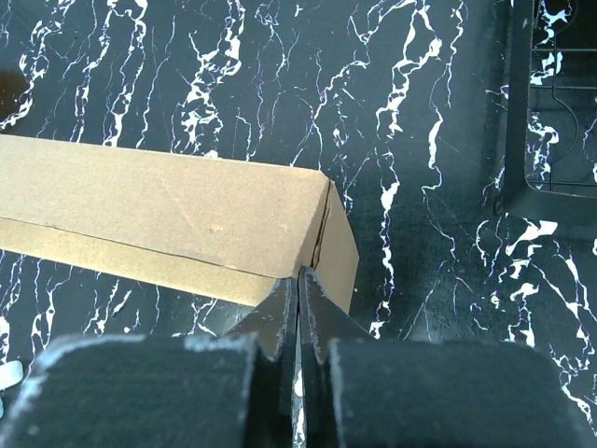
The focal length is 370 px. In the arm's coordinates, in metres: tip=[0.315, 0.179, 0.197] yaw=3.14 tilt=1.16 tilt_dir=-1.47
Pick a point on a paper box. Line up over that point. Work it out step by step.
Paper box: pixel (215, 228)
Where the gripper would land: (297, 275)
Gap right in the picture ~ -0.033 m
Gap up in the picture ~ 0.020 m
Picture right, in the arm's axes = (cos(yaw), sin(yaw)) = (cos(3.14), sin(3.14)) = (-1.000, 0.002)
Picture up, in the arm's axes = (-sin(yaw), cos(yaw)) = (-0.002, -1.000)
Move = gap right * picture right + gap up * picture up = -0.033 * (-1.000, 0.002) + 0.020 * (-0.002, -1.000) = (0.033, -0.020) m
Goal = tip + move = (0.315, 0.179) + (0.033, -0.020) = (0.348, 0.159) m
Distance to move = sqrt(0.033**2 + (-0.020)**2) = 0.039 m
Lined up to begin with (within 0.02 m)? 0.039 >= 0.02, so no
